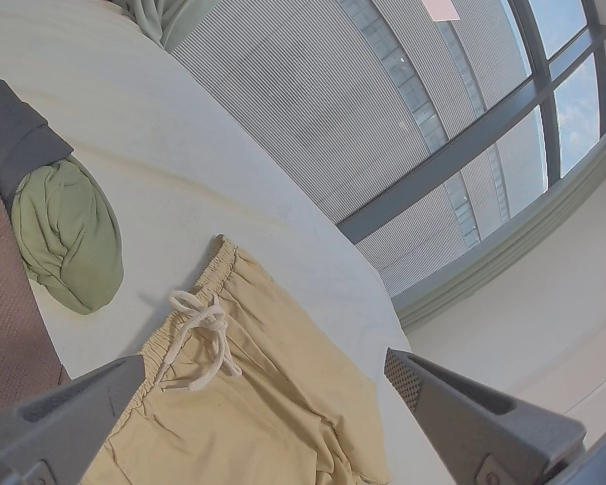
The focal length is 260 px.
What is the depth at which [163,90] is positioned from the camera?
19.35 inches

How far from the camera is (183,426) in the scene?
0.571 feet

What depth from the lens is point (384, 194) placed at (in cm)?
147.1

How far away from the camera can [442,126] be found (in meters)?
1.29

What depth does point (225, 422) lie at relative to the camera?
0.21 metres

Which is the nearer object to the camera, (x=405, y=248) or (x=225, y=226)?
(x=225, y=226)

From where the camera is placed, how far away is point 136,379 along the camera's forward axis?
0.08m

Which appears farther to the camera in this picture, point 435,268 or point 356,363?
point 435,268

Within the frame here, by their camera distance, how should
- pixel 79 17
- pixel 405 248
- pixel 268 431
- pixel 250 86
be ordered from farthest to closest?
pixel 405 248 > pixel 250 86 > pixel 79 17 > pixel 268 431

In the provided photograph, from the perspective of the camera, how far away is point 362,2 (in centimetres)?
83.9

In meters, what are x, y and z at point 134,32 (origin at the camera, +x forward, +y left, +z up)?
(0.543, 0.498, 0.657)

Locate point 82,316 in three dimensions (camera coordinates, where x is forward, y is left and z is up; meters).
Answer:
(0.155, 0.171, -0.062)

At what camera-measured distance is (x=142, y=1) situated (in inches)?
20.59

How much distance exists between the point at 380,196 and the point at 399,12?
0.96m

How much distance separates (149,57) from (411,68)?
113.7cm

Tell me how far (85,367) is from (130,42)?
2.581 ft

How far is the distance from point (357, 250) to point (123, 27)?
4.730 ft

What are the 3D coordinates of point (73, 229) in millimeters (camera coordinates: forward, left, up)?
(149, 172, 8)

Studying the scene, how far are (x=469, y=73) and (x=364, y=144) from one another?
2.364ft

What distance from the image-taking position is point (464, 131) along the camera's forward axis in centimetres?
131.3

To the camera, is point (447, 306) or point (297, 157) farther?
point (447, 306)

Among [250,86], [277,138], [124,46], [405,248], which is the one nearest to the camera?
[124,46]

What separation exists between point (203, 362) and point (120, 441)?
0.334 feet
